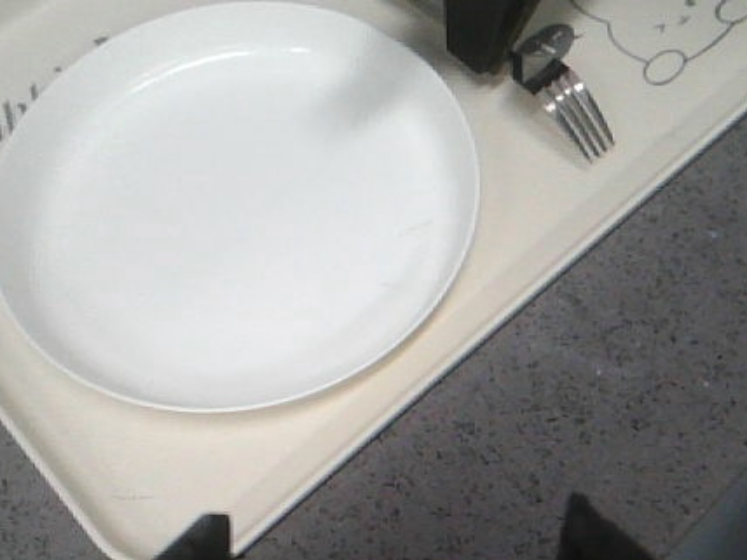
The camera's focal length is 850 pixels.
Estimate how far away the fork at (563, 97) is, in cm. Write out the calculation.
Physical span ≈ 2.0 cm
Edges: (544, 111), (584, 83)
Span in pixels = √((584 − 544)² + (111 − 83)²) = 49 px
Depth = focal length × physical span / span in pixels = 850 × 2.0 / 49 = 34.7 cm
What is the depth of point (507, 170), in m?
0.341
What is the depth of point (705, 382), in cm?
30.2
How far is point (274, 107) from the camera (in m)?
0.357
